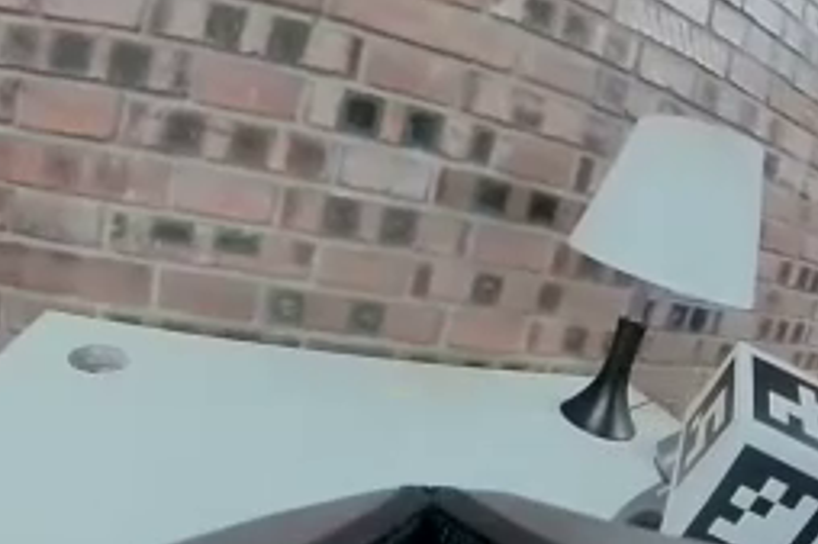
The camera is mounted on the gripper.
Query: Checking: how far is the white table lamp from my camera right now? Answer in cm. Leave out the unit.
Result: 44.1
